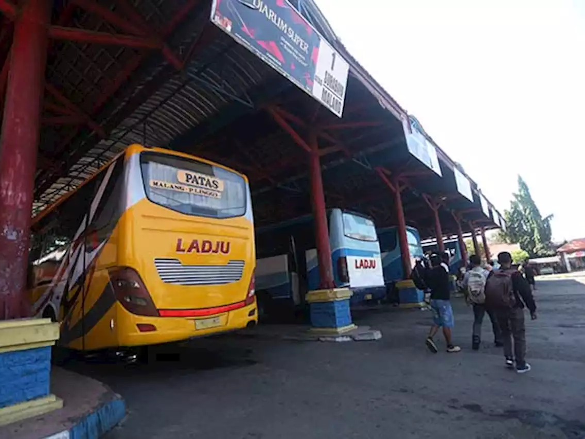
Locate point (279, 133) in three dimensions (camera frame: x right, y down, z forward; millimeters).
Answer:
(-357, -2276, 9720)

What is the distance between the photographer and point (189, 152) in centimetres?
962

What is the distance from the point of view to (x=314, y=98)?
537 cm

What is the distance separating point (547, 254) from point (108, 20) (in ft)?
187

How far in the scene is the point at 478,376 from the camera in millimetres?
4542

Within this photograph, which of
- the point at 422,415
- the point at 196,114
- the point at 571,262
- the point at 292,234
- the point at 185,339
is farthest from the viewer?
the point at 571,262

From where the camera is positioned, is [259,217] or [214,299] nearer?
[214,299]

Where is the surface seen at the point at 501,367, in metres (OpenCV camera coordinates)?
(2.71, 1.92, 4.88)

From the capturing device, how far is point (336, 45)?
6706 millimetres

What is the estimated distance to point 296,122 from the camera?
879cm

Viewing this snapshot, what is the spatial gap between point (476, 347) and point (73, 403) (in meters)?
5.69

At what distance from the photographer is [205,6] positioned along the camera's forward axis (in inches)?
201

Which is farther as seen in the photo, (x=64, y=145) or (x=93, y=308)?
(x=64, y=145)

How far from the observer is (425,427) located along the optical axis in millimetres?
3065

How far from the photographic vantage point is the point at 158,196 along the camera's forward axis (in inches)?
189

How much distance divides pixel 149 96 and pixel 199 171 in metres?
2.76

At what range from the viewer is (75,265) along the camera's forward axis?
543 cm

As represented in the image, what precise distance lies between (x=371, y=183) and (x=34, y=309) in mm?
11746

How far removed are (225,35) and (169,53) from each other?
90 cm

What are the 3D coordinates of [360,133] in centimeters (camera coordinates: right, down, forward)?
(186, -236, 1014)

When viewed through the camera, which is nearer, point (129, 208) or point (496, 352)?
point (129, 208)

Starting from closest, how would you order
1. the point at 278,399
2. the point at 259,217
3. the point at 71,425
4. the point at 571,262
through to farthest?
1. the point at 71,425
2. the point at 278,399
3. the point at 259,217
4. the point at 571,262

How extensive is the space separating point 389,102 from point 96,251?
6.59 metres
